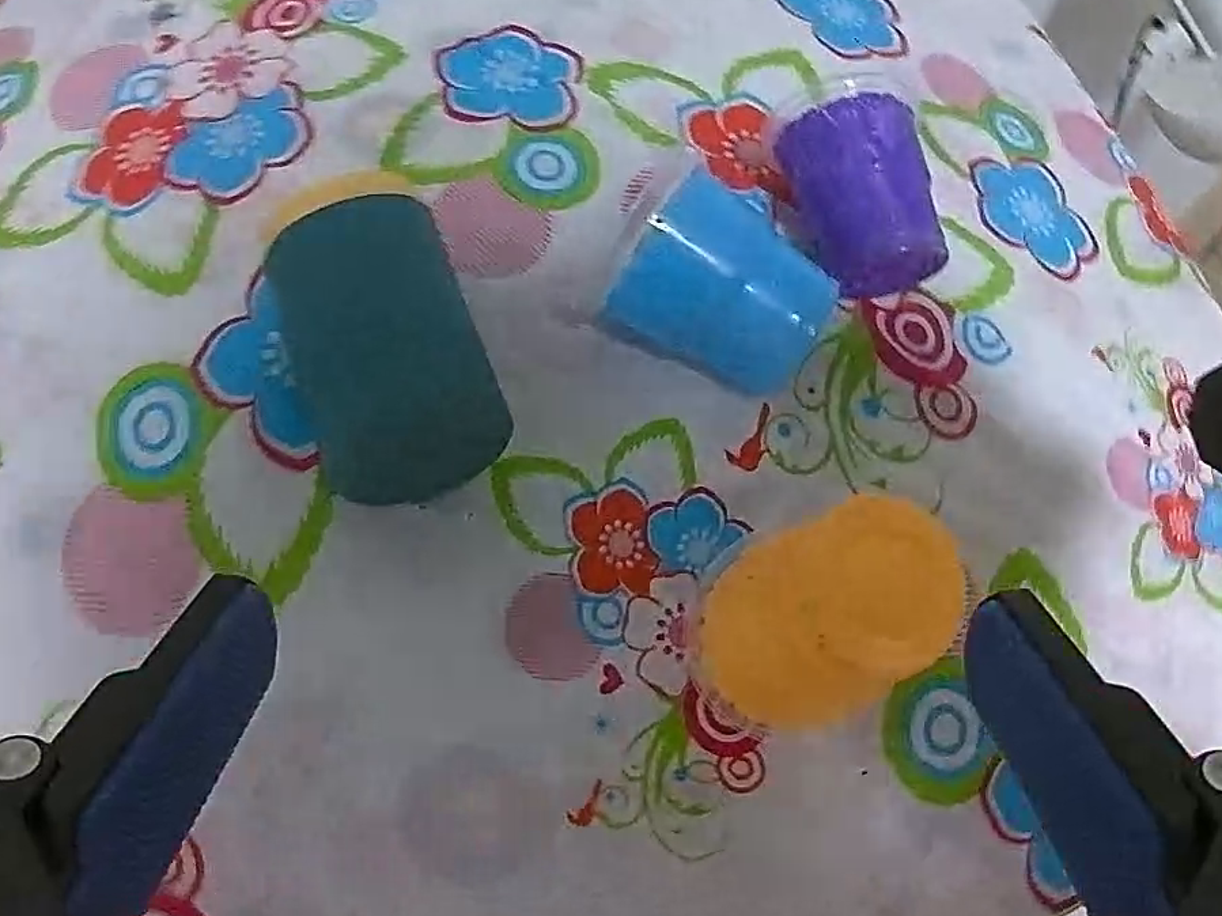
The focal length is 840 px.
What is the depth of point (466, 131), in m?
0.39
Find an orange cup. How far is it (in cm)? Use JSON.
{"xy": [829, 609], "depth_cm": 20.9}
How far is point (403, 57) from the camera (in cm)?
40.8
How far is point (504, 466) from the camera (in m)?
0.30
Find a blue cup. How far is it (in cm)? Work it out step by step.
Position in the image: (717, 301)
Edges: (638, 241), (814, 343)
Span in pixels = sqrt((814 - 638)^2 + (343 - 241)^2) = 203 px
True span: about 7.4 cm
Depth = focal length * true span / span in pixels = 840 * 7.4 / 203 = 30.6 cm
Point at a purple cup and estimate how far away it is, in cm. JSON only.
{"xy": [859, 188], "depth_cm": 33.0}
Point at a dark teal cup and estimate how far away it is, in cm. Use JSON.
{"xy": [383, 344], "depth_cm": 26.2}
